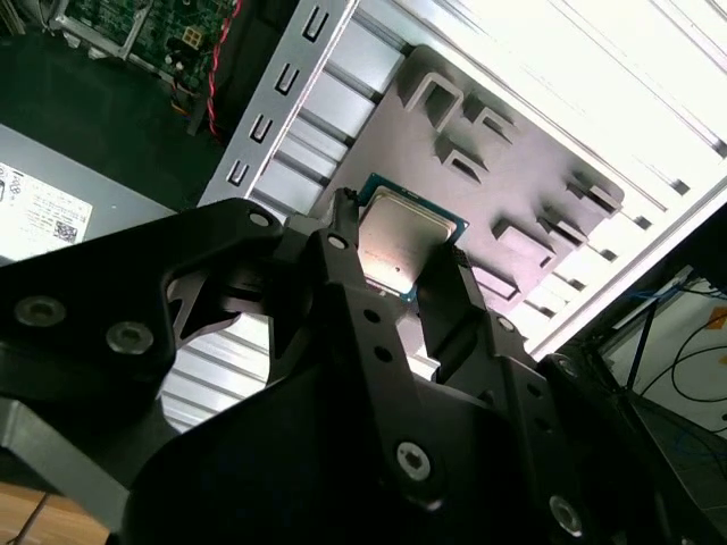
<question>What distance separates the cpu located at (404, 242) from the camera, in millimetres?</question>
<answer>about 148 mm</answer>
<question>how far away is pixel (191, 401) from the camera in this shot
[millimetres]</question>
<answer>about 518 mm</answer>
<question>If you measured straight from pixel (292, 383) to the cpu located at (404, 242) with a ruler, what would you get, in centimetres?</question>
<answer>about 8 cm</answer>
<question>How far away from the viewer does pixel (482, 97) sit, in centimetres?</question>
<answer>about 33 cm</answer>
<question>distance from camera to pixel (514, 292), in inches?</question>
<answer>about 16 in</answer>
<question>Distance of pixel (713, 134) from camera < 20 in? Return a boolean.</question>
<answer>true</answer>
